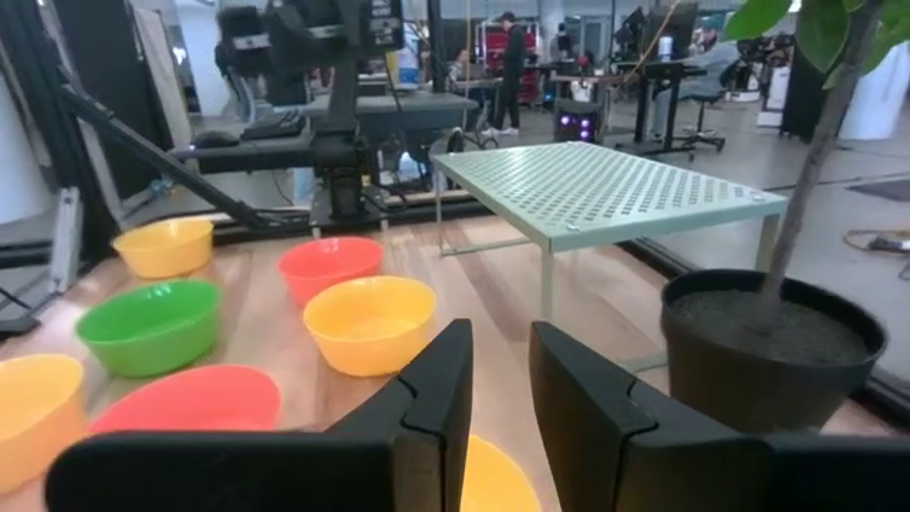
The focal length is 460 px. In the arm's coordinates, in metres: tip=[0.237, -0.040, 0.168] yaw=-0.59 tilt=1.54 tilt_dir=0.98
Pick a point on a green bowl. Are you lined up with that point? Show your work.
Green bowl: at (134, 349)
Going straight down, the gripper lands: below the image
Error right in the image ≈ -0.285 m
Error up in the image ≈ 0.234 m
Image right, in the arm's axes = (cos(yaw), sin(yaw)) = (cos(-0.59), sin(-0.59)) = (0.831, -0.556)
Image up, in the arm's axes = (-sin(yaw), cos(yaw)) = (0.556, 0.831)
Move = error right × image right + error up × image up = -0.285 × (0.831, -0.556) + 0.234 × (0.556, 0.831) = (-0.107, 0.353) m
Goal = tip + move = (0.237, -0.040) + (-0.107, 0.353) = (0.130, 0.313) m
Length of the move = √((-0.107)² + 0.353²) = 0.369 m
Lined up (within 0.02 m)? 0.369 ≥ 0.02, so no
